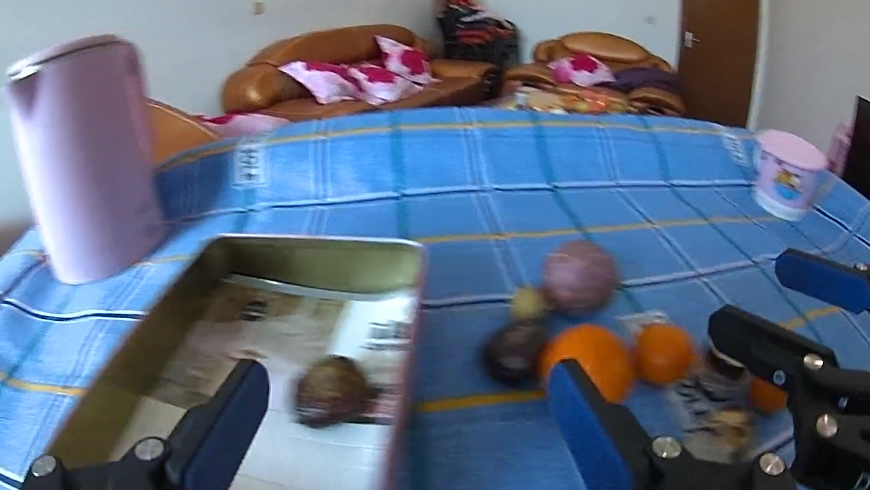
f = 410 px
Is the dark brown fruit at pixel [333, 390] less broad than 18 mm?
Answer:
Nope.
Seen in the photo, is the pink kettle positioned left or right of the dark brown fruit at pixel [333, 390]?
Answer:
Left.
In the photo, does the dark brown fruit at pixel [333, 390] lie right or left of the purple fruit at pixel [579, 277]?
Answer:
Left.
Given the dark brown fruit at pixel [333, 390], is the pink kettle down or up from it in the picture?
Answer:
Up.
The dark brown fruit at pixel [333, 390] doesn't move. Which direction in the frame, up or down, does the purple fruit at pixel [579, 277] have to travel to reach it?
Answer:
Down.
